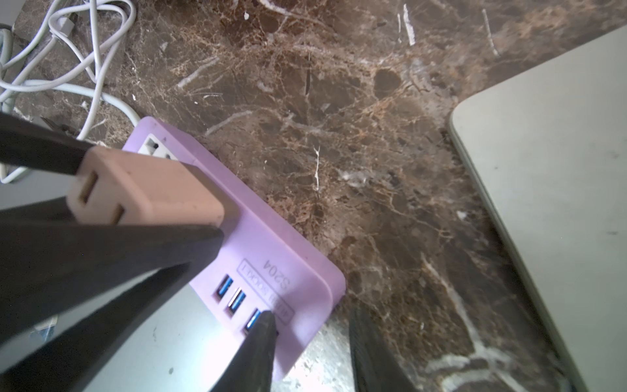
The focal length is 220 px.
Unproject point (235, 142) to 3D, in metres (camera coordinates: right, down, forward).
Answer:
(-0.054, -0.034, 0.155)

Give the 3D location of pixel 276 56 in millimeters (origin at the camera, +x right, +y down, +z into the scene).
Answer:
(-25, -91, 155)

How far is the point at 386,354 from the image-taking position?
6.7 centimetres

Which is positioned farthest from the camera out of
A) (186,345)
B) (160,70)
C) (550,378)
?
(160,70)

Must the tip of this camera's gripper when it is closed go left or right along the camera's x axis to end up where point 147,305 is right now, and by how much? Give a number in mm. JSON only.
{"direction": "left", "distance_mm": 55}

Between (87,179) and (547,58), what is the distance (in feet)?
0.667

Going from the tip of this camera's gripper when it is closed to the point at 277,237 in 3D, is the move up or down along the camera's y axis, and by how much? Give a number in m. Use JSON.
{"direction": "up", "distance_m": 0.032}

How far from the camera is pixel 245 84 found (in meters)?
0.160

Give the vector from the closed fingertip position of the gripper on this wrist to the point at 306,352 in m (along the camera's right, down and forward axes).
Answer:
(-0.004, 0.031, 0.026)

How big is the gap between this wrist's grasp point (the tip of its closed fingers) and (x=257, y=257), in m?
0.036

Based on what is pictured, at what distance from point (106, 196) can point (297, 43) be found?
138 mm

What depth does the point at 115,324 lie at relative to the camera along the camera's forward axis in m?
0.067

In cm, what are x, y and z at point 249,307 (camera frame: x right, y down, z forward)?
(-3.0, 4.9, 10.2)

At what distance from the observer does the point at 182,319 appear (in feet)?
0.431

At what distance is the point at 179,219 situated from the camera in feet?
0.259

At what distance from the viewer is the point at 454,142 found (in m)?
0.107

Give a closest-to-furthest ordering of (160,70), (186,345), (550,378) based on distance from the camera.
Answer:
(550,378)
(186,345)
(160,70)

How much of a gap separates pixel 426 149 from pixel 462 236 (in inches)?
1.76

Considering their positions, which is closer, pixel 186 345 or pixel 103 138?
pixel 186 345

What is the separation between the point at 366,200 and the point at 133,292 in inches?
4.20

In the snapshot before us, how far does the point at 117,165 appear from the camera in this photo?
7.6 centimetres

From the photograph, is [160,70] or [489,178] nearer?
[489,178]

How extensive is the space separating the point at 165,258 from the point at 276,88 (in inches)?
4.84

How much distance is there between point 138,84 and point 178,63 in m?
0.046

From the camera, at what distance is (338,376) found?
4.52 inches

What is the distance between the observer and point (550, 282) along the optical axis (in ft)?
0.279

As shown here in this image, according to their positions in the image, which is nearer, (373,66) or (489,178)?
(489,178)
